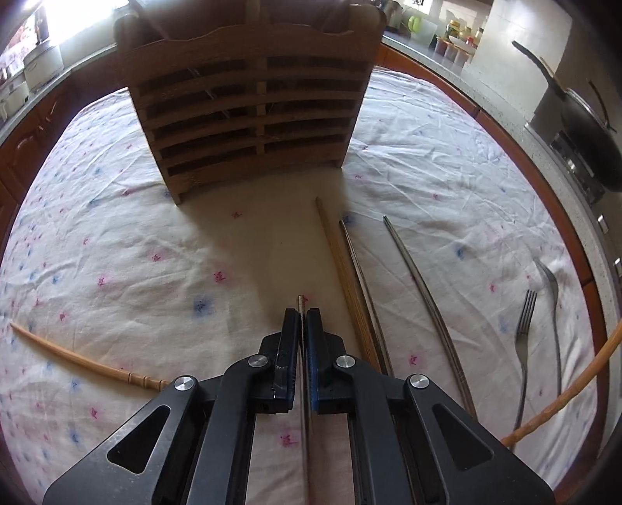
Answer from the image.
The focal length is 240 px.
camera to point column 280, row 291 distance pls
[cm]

13.3cm

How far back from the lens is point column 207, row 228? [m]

0.148m

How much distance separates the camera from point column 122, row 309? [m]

0.114m

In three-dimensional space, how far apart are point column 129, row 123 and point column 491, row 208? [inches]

17.3in

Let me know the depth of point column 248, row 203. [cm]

16.1cm

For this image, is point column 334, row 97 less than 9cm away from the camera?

no

